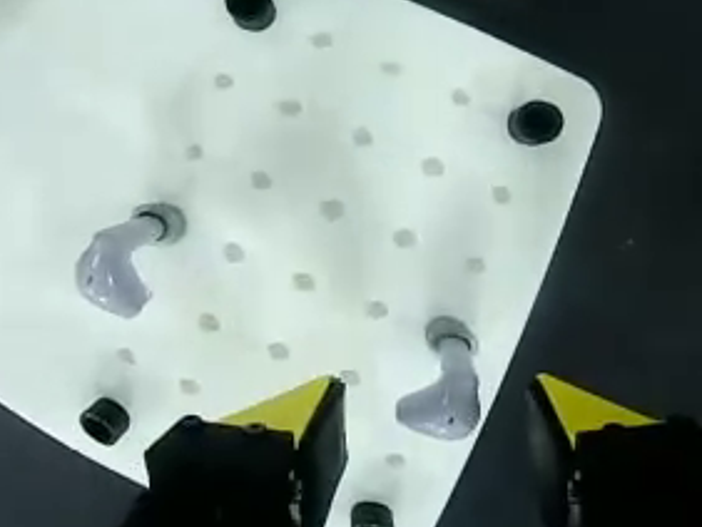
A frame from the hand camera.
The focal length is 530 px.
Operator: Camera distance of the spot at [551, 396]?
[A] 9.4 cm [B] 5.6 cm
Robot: [A] 9.4 cm
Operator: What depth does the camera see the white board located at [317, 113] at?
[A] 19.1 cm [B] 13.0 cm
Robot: [B] 13.0 cm
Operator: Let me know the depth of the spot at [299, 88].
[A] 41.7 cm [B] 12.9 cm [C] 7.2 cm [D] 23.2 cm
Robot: [B] 12.9 cm
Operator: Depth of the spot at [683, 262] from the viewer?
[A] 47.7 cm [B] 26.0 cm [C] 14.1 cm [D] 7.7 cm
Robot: [C] 14.1 cm
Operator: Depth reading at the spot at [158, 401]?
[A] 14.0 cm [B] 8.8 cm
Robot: [A] 14.0 cm
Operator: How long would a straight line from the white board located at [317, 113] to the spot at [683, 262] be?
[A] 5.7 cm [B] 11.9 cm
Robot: [B] 11.9 cm
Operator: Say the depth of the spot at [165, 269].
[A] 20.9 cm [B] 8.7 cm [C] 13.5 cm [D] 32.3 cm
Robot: [C] 13.5 cm
